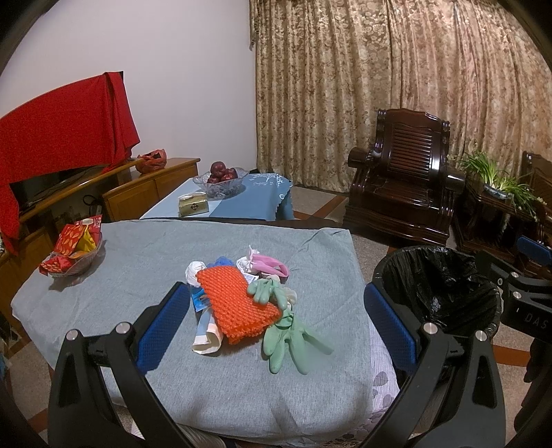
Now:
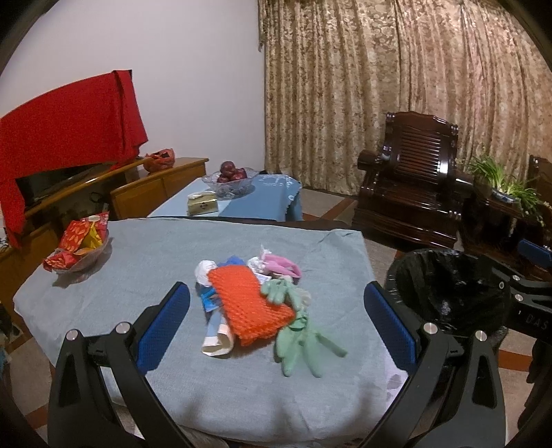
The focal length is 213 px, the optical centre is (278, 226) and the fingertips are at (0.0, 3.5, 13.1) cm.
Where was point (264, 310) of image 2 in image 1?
[251, 309]
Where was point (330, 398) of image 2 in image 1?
[317, 395]
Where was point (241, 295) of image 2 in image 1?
[228, 295]
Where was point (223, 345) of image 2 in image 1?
[212, 343]
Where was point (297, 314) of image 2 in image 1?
[283, 313]
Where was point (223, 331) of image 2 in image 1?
[212, 330]
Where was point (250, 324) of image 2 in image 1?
[237, 323]
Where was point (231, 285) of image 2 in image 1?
[219, 286]
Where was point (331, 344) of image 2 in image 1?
[316, 342]
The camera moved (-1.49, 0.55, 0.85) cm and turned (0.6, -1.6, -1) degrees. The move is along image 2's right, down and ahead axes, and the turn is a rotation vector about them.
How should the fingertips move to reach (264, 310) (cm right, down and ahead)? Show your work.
Same point in image 1: (251, 309)
Lens distortion: small
Without the rotation = (251, 309) rotated by (-0.6, 1.6, 1) degrees = (255, 311)
Parallax in x = 255 − 264 = -9 px, too small to triangulate
Depth by eye ≈ 29.8 cm
Right of the camera ≈ -2.0 cm
Down from the camera ≈ 12.5 cm
Offset = (right, down, depth) − fingertips = (-2.0, 12.5, 29.8) − (0.0, 3.5, 13.1) = (-2.0, 9.0, 16.7) cm
Between the fingers? no
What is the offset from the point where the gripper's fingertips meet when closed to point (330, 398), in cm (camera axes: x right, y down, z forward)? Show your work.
Same point in image 1: (317, 395)
Lens distortion: too large to triangulate
Depth by eye ≈ 21.2 cm
Right of the camera ≈ 7.1 cm
Down from the camera ≈ 23.6 cm
Offset = (right, down, depth) − fingertips = (7.1, 23.6, 21.2) − (0.0, 3.5, 13.1) = (7.1, 20.1, 8.1) cm
Between the fingers? no
